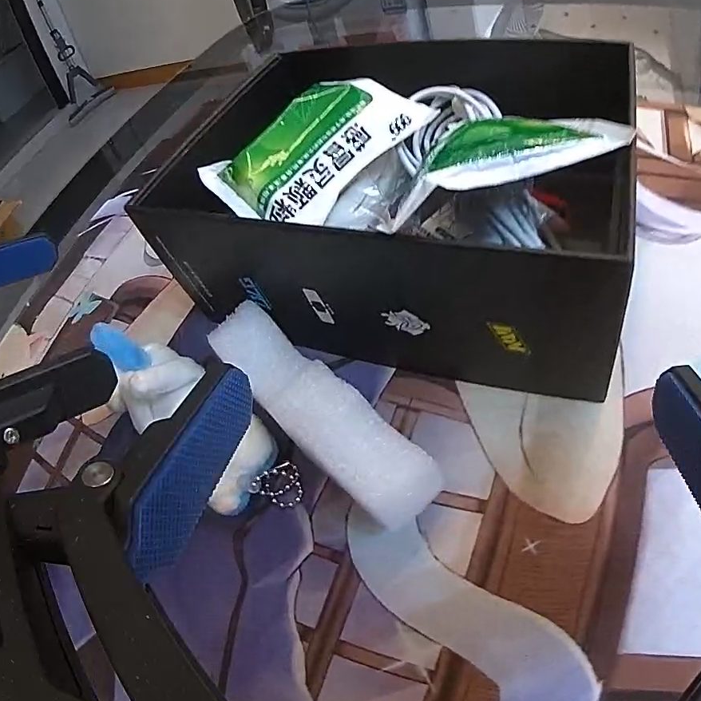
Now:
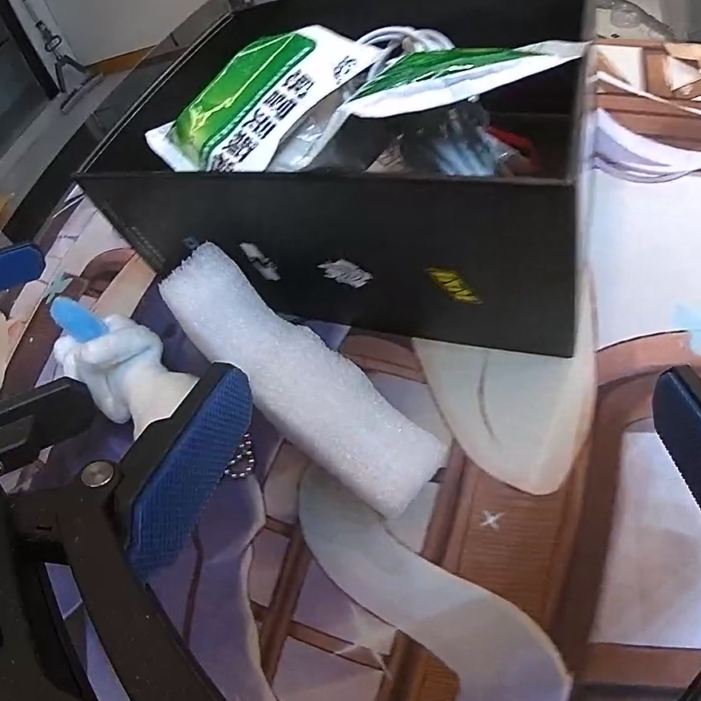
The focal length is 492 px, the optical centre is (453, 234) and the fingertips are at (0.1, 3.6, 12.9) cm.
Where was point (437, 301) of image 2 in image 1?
[486, 350]
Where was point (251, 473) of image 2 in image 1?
[299, 503]
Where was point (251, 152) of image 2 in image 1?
[310, 200]
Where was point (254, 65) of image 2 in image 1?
[312, 114]
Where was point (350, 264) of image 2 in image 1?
[412, 315]
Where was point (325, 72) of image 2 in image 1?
[381, 127]
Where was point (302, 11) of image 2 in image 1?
[353, 62]
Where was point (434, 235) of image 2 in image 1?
[494, 294]
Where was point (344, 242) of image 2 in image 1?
[404, 294]
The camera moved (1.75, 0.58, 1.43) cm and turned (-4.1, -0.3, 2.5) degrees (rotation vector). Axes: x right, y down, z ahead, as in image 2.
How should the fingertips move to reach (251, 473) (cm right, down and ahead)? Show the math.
Same point in image 1: (299, 503)
Lens distortion: too large to triangulate
Depth by eye ≈ 13.7 cm
Right of the camera ≈ -6.6 cm
Down from the camera ≈ 7.8 cm
Offset = (right, down, depth) − fingertips = (-6.6, 7.8, 13.7) − (0.1, 3.6, 12.9) = (-6.7, 4.2, 0.8) cm
Between the fingers? no
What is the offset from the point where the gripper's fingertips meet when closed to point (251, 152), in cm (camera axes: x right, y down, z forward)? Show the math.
Same point in image 1: (310, 200)
Lens distortion: too large to triangulate
Depth by eye ≈ 15.2 cm
Right of the camera ≈ -6.7 cm
Down from the camera ≈ -2.7 cm
Offset = (right, down, depth) − fingertips = (-6.7, -2.7, 15.2) − (0.1, 3.6, 12.9) = (-6.8, -6.3, 2.3) cm
Between the fingers? no
